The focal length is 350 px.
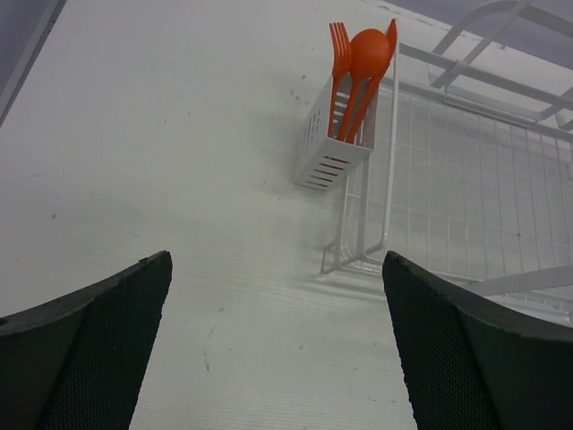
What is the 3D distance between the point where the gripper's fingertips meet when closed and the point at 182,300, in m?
0.24

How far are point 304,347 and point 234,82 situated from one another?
1.087 feet

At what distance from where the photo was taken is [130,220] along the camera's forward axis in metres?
0.36

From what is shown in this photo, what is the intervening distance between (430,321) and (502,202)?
0.48m

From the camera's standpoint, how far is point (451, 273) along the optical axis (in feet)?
1.43

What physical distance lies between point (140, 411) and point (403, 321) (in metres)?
0.30

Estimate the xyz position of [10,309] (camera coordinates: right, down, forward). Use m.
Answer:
(-0.256, 0.083, 0.314)

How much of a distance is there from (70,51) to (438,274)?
51.8 centimetres

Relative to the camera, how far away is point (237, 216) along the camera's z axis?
0.39 meters

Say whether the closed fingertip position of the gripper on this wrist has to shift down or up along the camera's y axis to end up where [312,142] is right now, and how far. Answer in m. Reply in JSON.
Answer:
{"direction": "up", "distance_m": 0.102}

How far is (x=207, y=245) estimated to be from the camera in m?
0.38

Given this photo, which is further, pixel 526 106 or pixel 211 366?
pixel 526 106

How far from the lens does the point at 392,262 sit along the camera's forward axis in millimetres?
133

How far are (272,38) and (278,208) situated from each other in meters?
0.25

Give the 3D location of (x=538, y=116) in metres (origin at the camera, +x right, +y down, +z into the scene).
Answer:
(0.381, -0.156, 0.534)

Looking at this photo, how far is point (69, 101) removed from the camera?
387 mm

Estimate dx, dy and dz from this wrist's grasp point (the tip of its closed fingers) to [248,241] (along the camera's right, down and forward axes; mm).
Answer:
(-40, 2, 239)

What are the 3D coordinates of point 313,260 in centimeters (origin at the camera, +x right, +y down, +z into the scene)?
(2.5, 4.8, 40.0)

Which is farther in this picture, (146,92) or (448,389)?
(146,92)

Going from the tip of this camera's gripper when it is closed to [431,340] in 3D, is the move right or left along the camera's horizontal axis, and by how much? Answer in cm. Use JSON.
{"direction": "right", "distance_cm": 4.6}

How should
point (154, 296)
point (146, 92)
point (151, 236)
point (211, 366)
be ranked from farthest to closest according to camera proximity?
point (146, 92) → point (151, 236) → point (211, 366) → point (154, 296)

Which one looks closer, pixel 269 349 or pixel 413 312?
pixel 413 312

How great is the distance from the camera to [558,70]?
628 mm

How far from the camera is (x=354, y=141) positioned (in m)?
0.36

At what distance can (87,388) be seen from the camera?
9.2cm

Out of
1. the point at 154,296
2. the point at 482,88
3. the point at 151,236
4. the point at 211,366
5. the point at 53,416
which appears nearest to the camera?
the point at 53,416

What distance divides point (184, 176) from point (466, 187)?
0.38 meters
